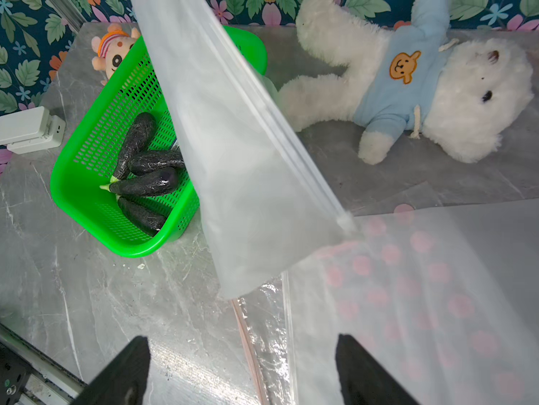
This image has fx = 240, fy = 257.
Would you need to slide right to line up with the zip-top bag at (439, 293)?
Yes.
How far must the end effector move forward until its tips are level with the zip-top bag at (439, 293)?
0.171 meters.
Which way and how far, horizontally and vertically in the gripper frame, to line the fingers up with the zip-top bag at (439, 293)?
0.256 meters to the right, 0.136 meters down.
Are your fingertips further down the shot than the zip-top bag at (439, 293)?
Yes.
